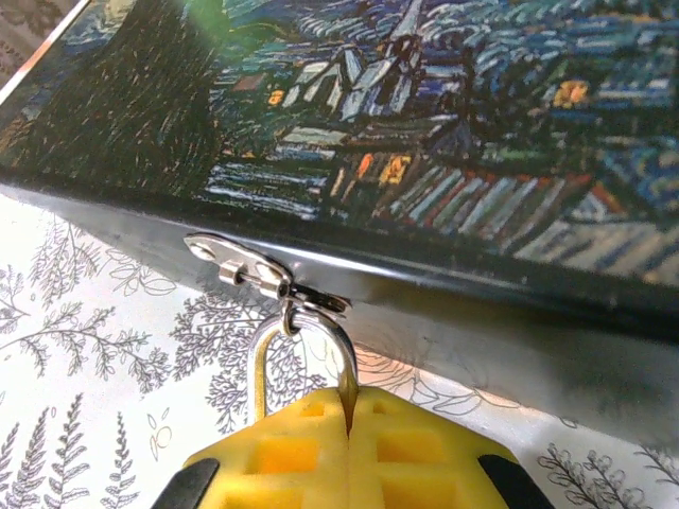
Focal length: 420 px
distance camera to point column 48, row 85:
12 centimetres
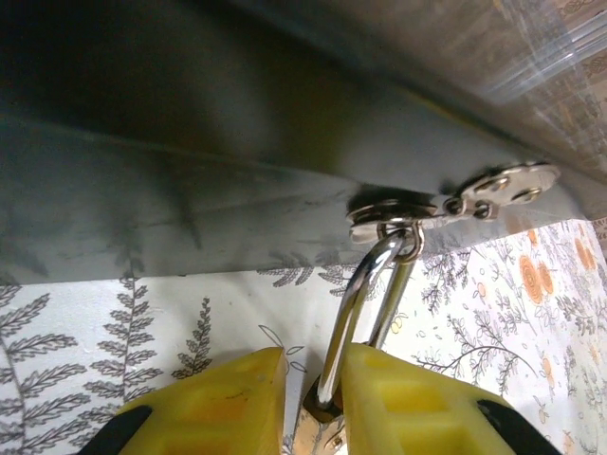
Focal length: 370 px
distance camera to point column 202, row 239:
8 centimetres
